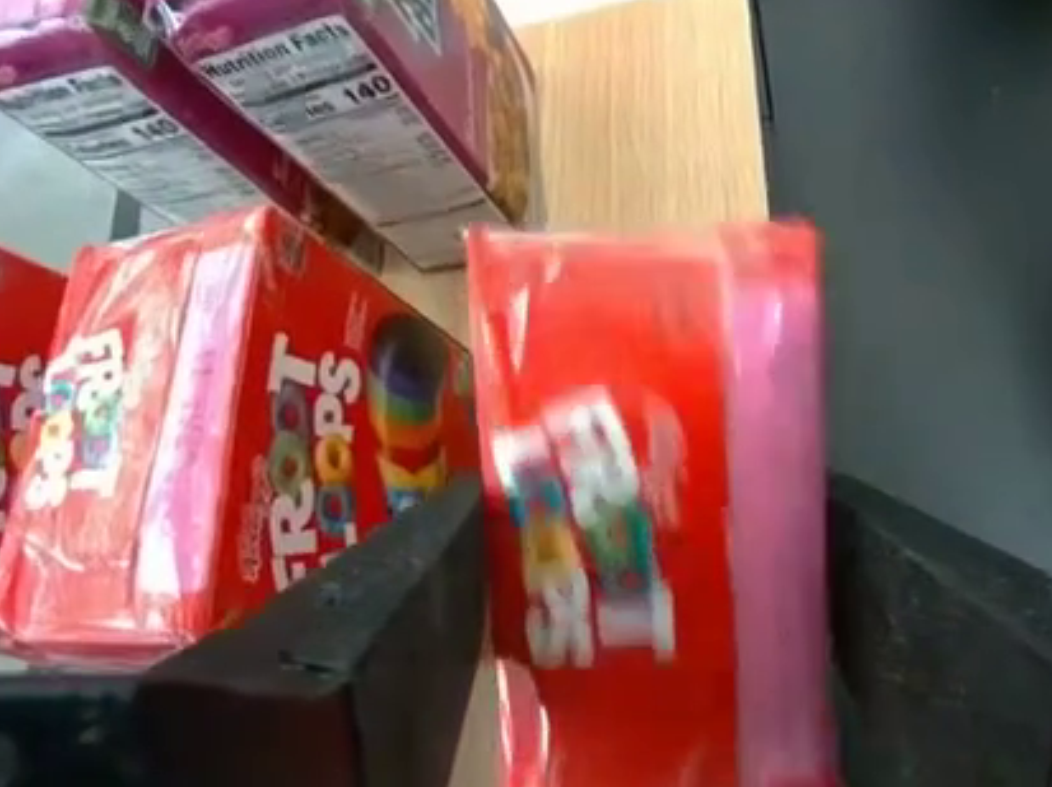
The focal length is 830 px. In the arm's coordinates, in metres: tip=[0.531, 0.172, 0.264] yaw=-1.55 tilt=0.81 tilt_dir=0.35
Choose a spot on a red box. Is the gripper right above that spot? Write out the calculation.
Red box: pixel (645, 531)
Where the gripper would land: (654, 505)
Offset right in the image ~ 0.003 m
Offset up in the image ~ -0.006 m
Image right, in the arm's axes = (cos(yaw), sin(yaw)) = (cos(-1.55), sin(-1.55)) = (0.021, -1.000)
Image up, in the arm's axes = (-sin(yaw), cos(yaw)) = (1.000, 0.021)
Move = offset right * image right + offset up * image up = 0.003 * (0.021, -1.000) + (-0.006) * (1.000, 0.021) = (-0.006, -0.003) m
Goal = tip + move = (0.531, 0.172) + (-0.006, -0.003) = (0.525, 0.169) m
Length of the move = sqrt((-0.006)**2 + (-0.003)**2) = 0.007 m
Lined up (within 0.02 m)? 0.007 < 0.02, so yes
